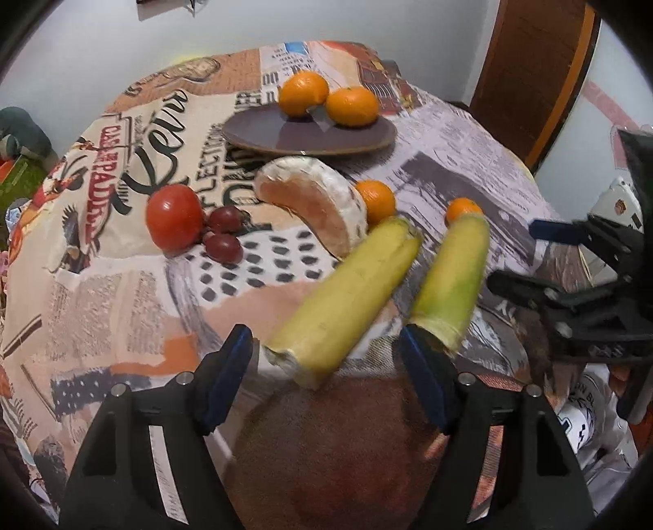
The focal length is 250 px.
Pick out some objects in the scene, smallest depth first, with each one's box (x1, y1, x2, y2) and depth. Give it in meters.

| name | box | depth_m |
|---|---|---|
| yellow-green corn cob | [263, 217, 422, 388] | 0.101 |
| yellow-green corn cob | [409, 214, 490, 355] | 0.116 |
| peeled pomelo segment | [254, 157, 367, 258] | 0.147 |
| red tomato | [145, 184, 204, 252] | 0.147 |
| red grape | [204, 233, 244, 264] | 0.156 |
| red grape | [207, 205, 244, 233] | 0.171 |
| gray plate | [223, 104, 397, 156] | 0.256 |

